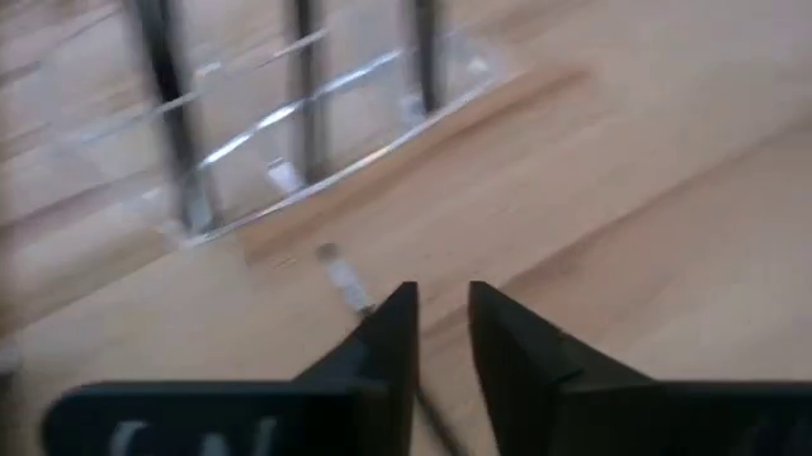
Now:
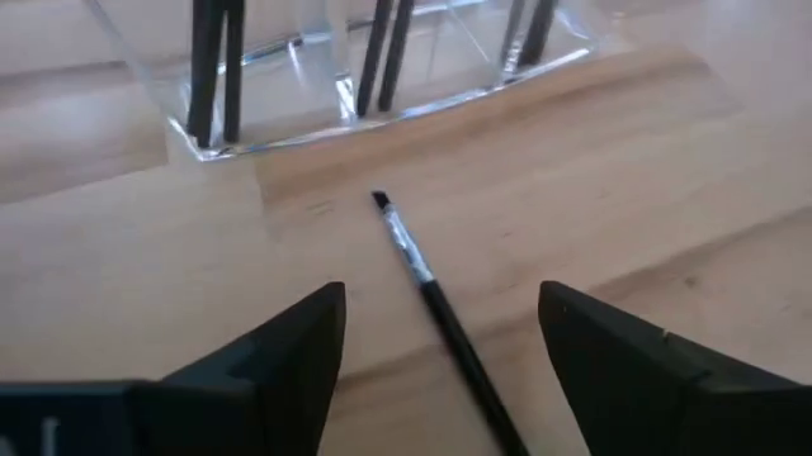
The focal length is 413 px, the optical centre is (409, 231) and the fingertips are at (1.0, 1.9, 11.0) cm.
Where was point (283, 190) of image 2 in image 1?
[258, 255]
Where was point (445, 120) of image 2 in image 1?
[376, 171]
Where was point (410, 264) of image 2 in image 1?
[354, 295]
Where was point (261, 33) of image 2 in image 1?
[219, 132]
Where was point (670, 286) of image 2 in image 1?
[553, 278]
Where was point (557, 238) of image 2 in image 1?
[469, 251]
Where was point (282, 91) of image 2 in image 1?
[242, 178]
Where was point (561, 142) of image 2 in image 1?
[469, 170]
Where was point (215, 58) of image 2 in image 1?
[185, 164]
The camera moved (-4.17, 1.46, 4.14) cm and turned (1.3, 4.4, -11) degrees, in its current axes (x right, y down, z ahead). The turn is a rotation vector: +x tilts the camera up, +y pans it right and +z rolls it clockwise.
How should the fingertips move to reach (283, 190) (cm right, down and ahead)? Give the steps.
Match in image 1: (258, 255)
Lens distortion: small
Corrected for the turn = (258, 255) rotated by (-1.3, -4.4, 11) degrees = (218, 232)
Parallax in x = 218 − 283 = -65 px
Pixels from centre = 218 − 409 = -191 px
Depth = (focal length × move right − pixels from centre × move ahead) / parallax = (413 × (-4.17) − (-191) × 4.14) / (-65) = (-1722.21 − (-790.74)) / (-65) = -931.47 / (-65) = 14.3 cm
Right of the camera = (x − centre x) × depth / focal length = (283 − 409) × 14.3 / 413 = -4.4 cm
Down from the camera = (y − centre y) × depth / focal length = (190 − 231) × 14.3 / 413 = -1.4 cm
Offset = (right, down, depth) − fingertips = (-4.4, -1.4, 14.3) − (1.0, 1.9, 11.0) = (-5.4, -3.3, 3.3) cm
Would closing now pinch that exact spot? no
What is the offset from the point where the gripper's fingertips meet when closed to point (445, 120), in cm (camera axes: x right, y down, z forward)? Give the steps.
Match in image 1: (376, 171)
Lens distortion: small
Corrected for the turn = (376, 171) rotated by (-1.3, -4.4, 11) degrees = (355, 172)
Parallax in x = 355 − 445 = -90 px
Pixels from centre = 355 − 409 = -54 px
Depth = (focal length × move right − pixels from centre × move ahead) / parallax = (413 × (-4.17) − (-54) × 4.14) / (-90) = (-1722.21 − (-223.56)) / (-90) = -1498.65 / (-90) = 16.7 cm
Right of the camera = (x − centre x) × depth / focal length = (445 − 409) × 16.7 / 413 = 1.5 cm
Down from the camera = (y − centre y) × depth / focal length = (120 − 231) × 16.7 / 413 = -4.5 cm
Offset = (right, down, depth) − fingertips = (1.5, -4.5, 16.7) − (1.0, 1.9, 11.0) = (0.5, -6.4, 5.7) cm
Would closing now pinch that exact spot? no
